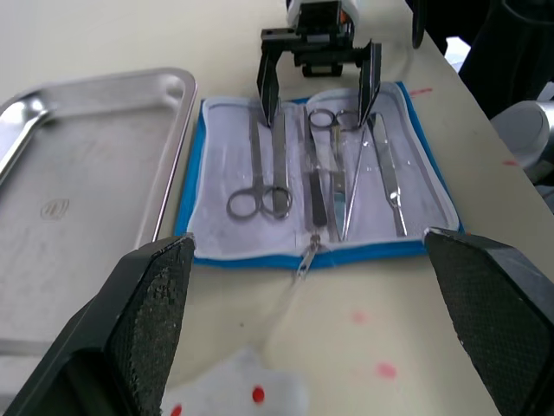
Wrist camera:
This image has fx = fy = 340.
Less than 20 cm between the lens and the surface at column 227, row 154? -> No
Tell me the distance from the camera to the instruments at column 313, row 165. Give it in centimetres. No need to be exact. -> 26
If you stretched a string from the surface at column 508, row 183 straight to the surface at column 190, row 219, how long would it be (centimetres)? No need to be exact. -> 23
